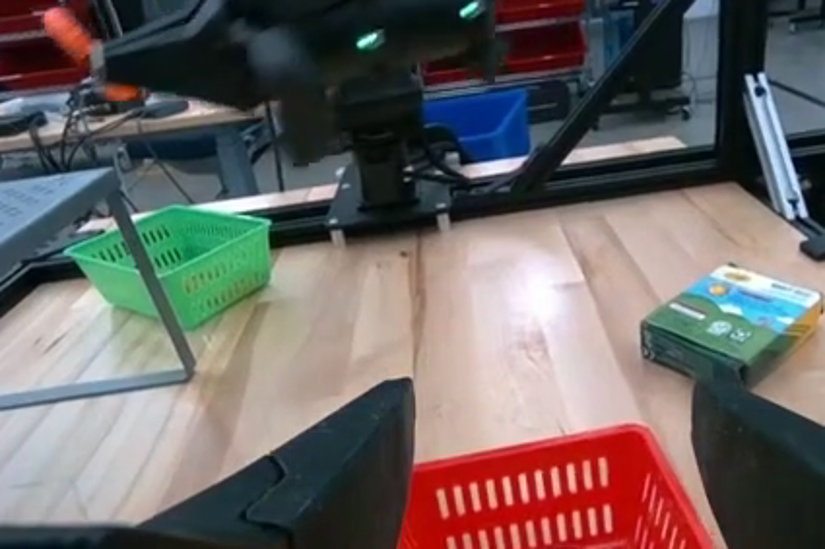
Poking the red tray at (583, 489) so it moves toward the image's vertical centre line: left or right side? Right.
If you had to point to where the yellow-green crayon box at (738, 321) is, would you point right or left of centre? Right.
